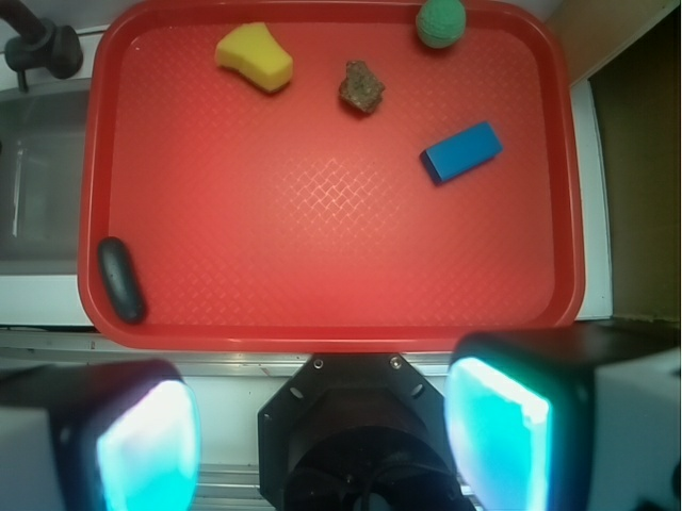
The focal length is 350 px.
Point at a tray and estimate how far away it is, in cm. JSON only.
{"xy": [321, 244], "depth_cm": 28.8}
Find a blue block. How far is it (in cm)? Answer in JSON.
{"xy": [460, 150], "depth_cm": 28.4}
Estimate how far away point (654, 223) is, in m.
0.255
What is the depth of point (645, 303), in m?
0.264
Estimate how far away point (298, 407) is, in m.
0.258
